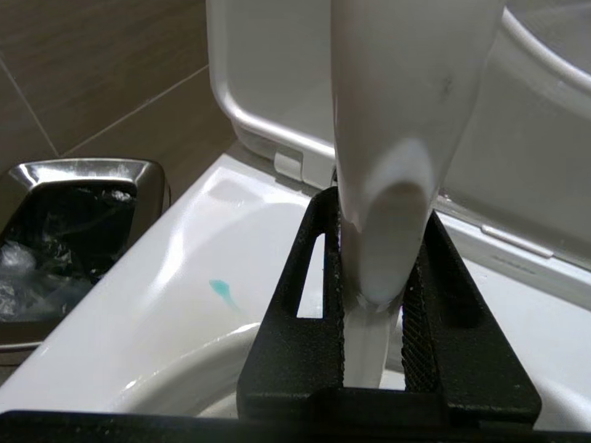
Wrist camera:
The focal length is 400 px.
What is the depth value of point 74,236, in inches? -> About 18.8 inches.
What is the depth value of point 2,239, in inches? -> About 16.2 inches.
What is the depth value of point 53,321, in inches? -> About 14.1 inches.
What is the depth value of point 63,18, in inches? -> About 17.8 inches.
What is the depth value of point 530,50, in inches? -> About 5.6 inches.
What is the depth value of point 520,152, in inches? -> About 6.8 inches.
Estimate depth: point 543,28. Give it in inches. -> About 5.9 inches.
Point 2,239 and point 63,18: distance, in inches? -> About 9.6 inches.
